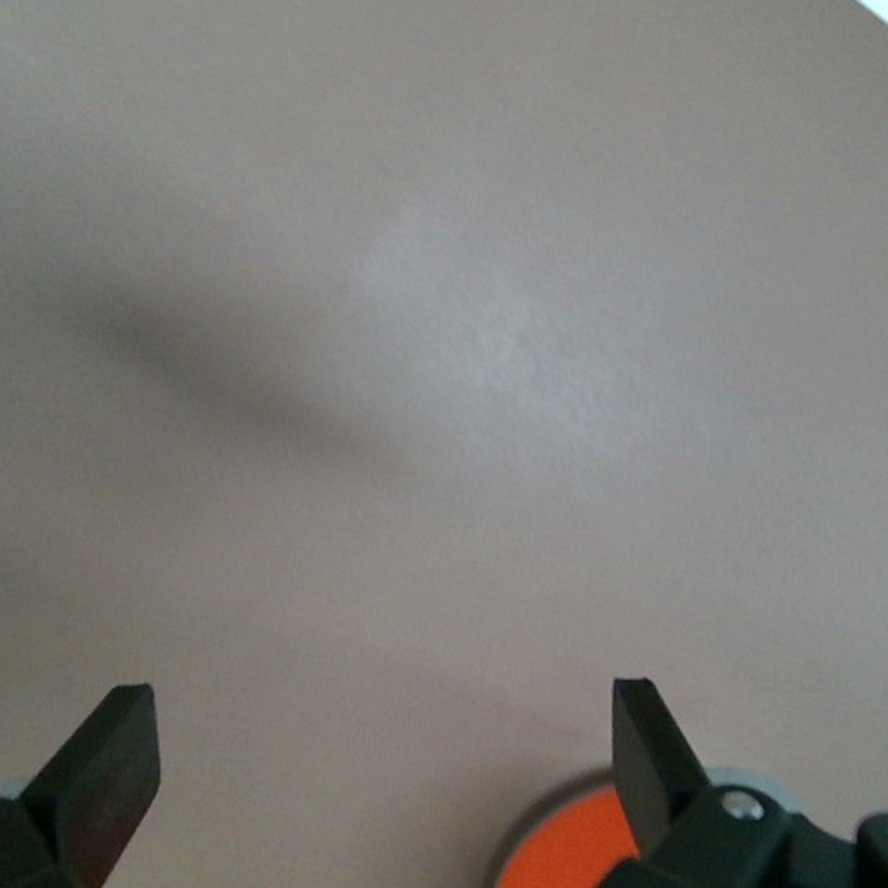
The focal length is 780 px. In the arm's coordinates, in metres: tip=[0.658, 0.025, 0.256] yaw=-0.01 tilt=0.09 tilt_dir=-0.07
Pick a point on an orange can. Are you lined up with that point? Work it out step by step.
Orange can: pixel (593, 853)
Going straight down, the gripper lands at: (371, 464)
Offset right in the image ≈ 0.111 m
Offset up in the image ≈ -0.201 m
Image right, in the arm's axes = (cos(yaw), sin(yaw)) = (cos(-0.01), sin(-0.01)) = (1.000, -0.010)
Image up, in the arm's axes = (-sin(yaw), cos(yaw)) = (0.010, 1.000)
Move = offset right · image right + offset up · image up = 0.111 · (1.000, -0.010) + (-0.201) · (0.010, 1.000) = (0.109, -0.202) m
New position = tip + move = (0.658, 0.025) + (0.109, -0.202) = (0.767, -0.177) m
Length of the move = √(0.109² + (-0.202)²) = 0.230 m
Lined up (within 0.02 m)? 0.230 ≥ 0.02, so no
